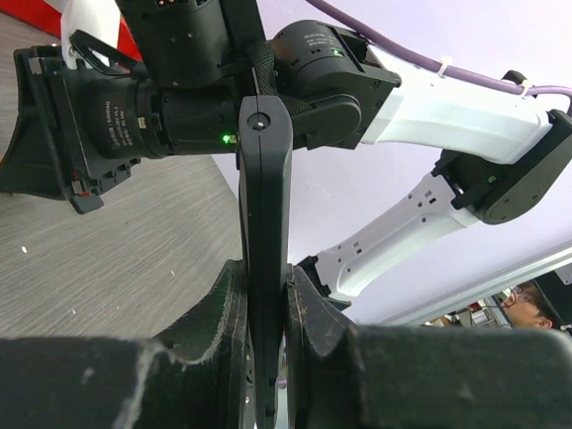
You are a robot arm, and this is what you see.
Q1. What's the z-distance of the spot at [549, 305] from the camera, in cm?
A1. about 91.7 cm

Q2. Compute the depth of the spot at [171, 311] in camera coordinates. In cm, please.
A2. about 42.5 cm

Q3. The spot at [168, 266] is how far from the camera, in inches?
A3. about 18.3 in

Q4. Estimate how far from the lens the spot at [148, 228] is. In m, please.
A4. about 0.463 m

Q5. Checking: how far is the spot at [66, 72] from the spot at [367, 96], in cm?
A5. about 18.8 cm

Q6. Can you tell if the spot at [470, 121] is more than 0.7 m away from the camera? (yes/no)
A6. no

